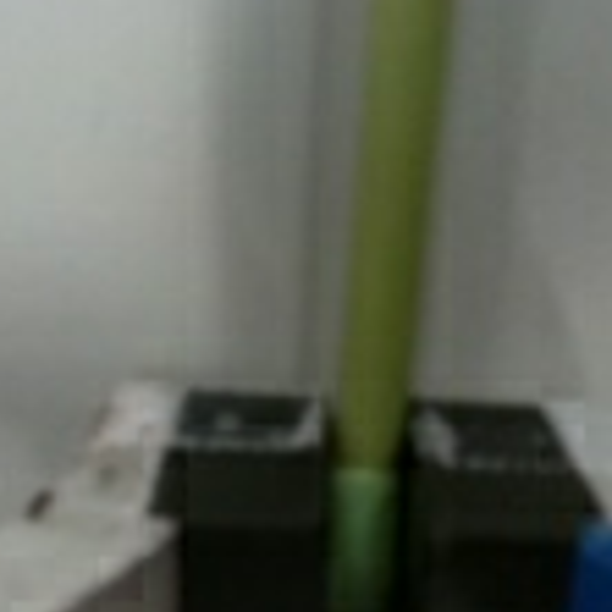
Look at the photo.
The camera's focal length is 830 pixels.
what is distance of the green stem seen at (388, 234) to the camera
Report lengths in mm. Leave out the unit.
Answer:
64
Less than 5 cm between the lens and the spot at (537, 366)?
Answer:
Nope
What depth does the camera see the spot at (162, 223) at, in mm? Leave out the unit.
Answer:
97
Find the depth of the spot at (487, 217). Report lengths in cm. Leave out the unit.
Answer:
9.8
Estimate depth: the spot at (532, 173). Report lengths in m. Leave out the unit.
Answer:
0.098
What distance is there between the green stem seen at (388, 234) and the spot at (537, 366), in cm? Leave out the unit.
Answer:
4.5
